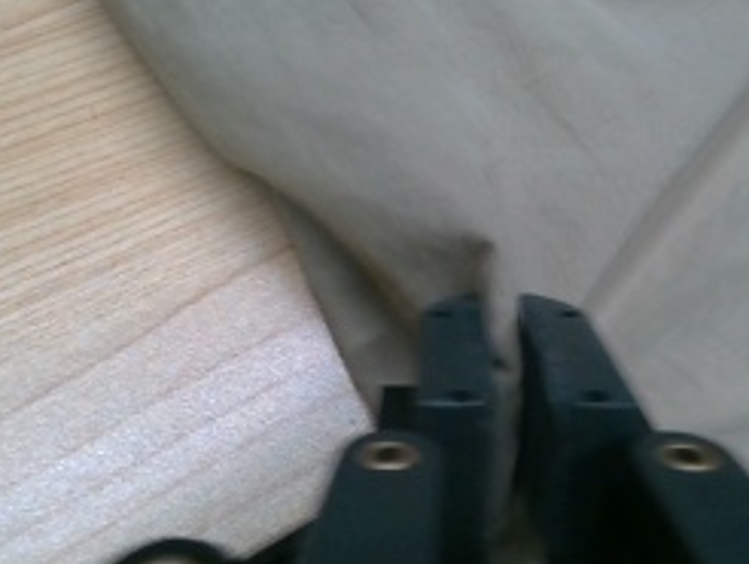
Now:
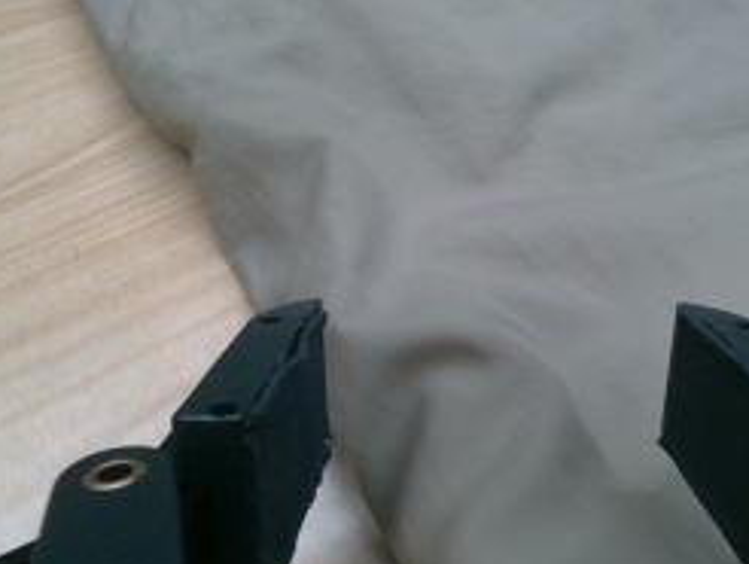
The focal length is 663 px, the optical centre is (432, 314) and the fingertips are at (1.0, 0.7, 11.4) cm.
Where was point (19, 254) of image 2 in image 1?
[23, 109]
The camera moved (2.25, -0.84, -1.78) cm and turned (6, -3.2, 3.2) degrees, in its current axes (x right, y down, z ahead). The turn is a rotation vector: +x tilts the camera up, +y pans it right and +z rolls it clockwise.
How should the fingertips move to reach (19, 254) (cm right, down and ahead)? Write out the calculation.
Match in image 1: (23, 109)
Lens distortion: small
With the camera's turn undone = (23, 109) rotated by (-6, 3.2, -3.2) degrees = (73, 209)
Shift in x = 73 - 19 = 54 px
Pixels from centre = 73 - 432 = -359 px
Depth = (focal length * move right - pixels from centre * move ahead) / shift = (663 * 2.25 - (-359) * (-1.78)) / 54 = (1491.75 - 639.02) / 54 = 852.73 / 54 = 15.8 cm
Right of the camera = (x - centre x) * depth / focal length = (19 - 432) * 15.8 / 663 = -9.8 cm
Down from the camera = (y - centre y) * depth / focal length = (254 - 314) * 15.8 / 663 = -1.4 cm
From the fingertips = (right, down, depth) - fingertips = (-9.8, -1.4, 15.8) - (1.0, 0.7, 11.4) = (-10.8, -2.1, 4.4) cm
Between the fingers? no
